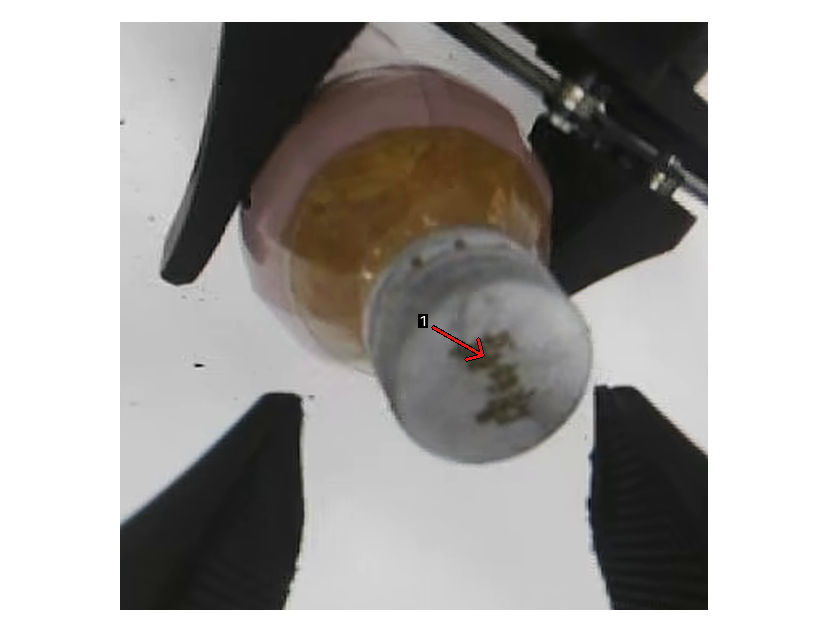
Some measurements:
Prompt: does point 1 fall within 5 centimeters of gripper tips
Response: yes

